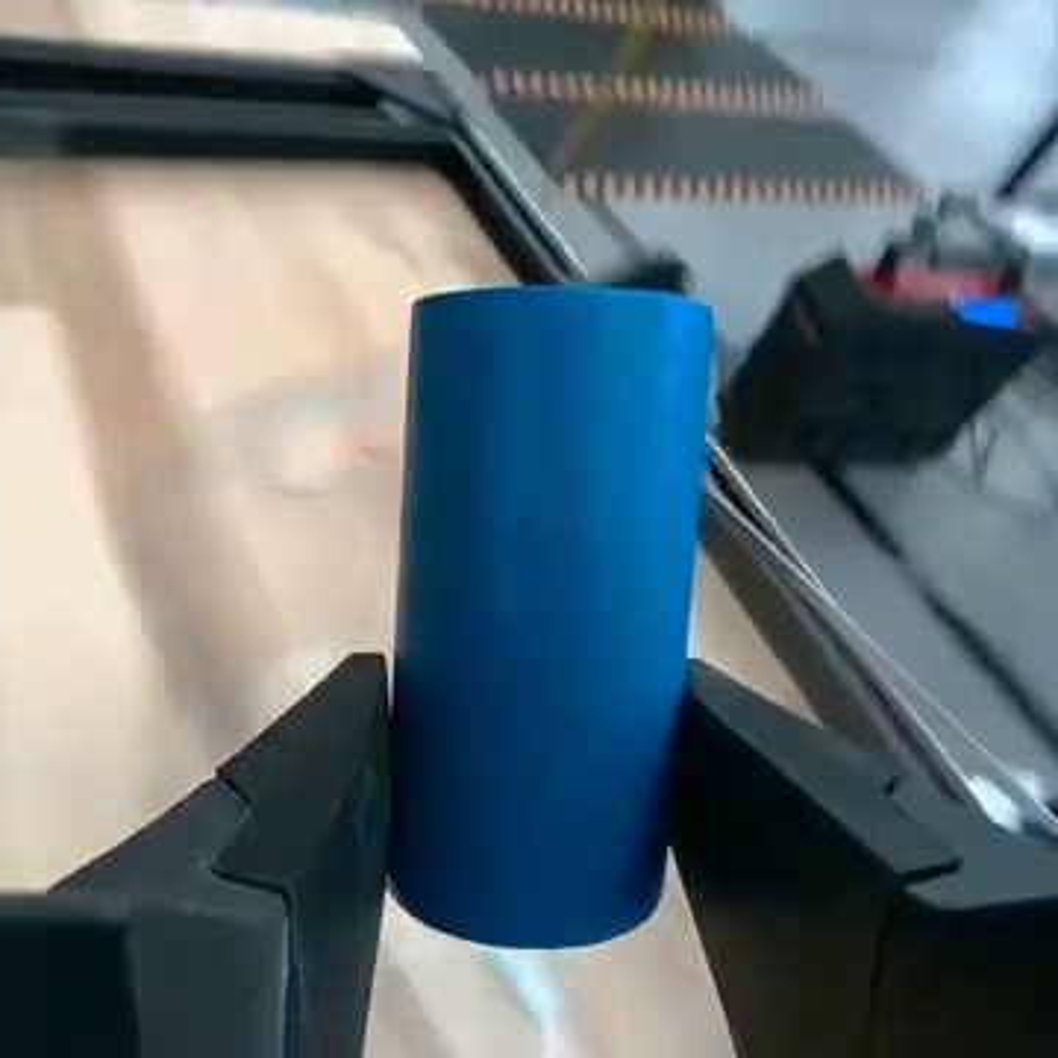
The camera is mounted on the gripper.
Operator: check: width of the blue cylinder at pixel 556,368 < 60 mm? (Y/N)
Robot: Y.
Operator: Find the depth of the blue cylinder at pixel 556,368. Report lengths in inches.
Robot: 3.4 in.
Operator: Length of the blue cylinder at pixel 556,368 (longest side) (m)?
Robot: 0.062 m.
